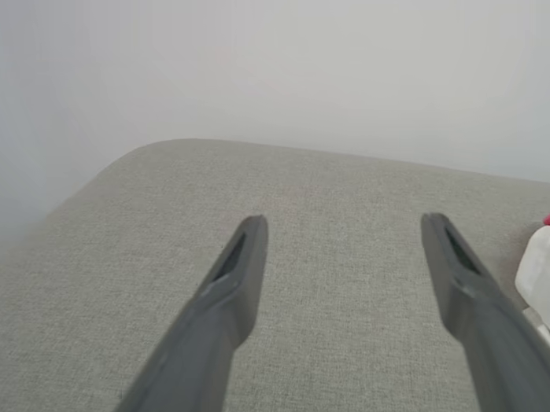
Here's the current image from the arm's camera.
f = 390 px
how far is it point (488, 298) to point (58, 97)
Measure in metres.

approximately 0.769 m

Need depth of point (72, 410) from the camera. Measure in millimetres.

approximately 250 mm

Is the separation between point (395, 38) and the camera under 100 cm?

yes

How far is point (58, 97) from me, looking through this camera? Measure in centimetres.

approximately 69.7 cm

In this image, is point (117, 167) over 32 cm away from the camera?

yes

